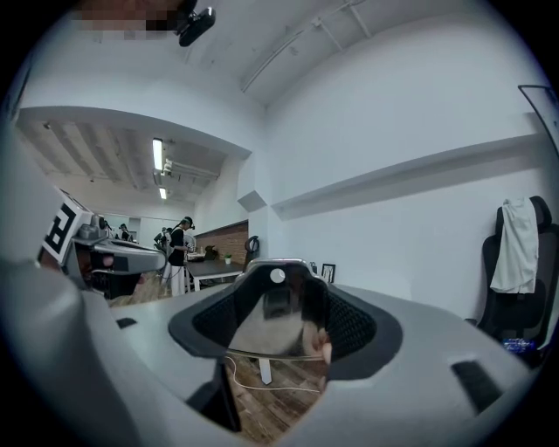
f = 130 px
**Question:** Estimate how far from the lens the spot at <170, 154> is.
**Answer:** 2.32 m

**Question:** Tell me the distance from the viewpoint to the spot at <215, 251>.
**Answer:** 2.96 m

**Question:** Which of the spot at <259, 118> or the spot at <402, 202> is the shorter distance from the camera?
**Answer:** The spot at <402, 202>

